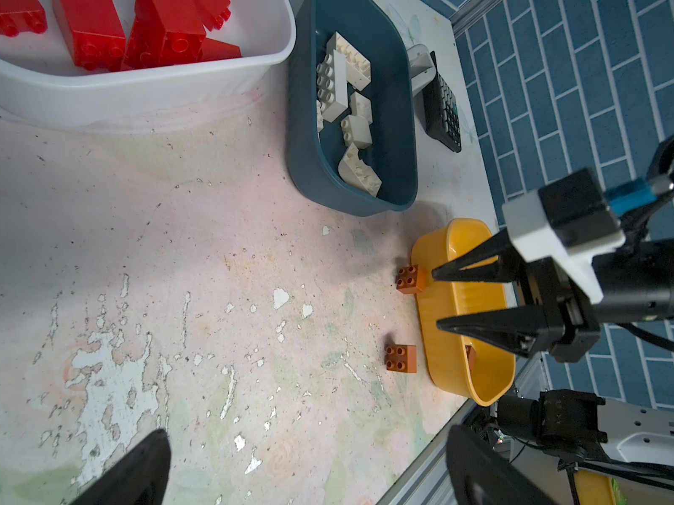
Taking depth into account, what's the distance between the teal container located at <307, 145> and the spot at pixel <201, 213> in mm? Leave out the unit.
Answer:
118
Distance of the spot at pixel <122, 217> from camera < 420 millimetres?
Answer:
Yes.
Less than 43 millimetres from the camera: is that where the spot at pixel <164, 462> is?
Answer:
No.
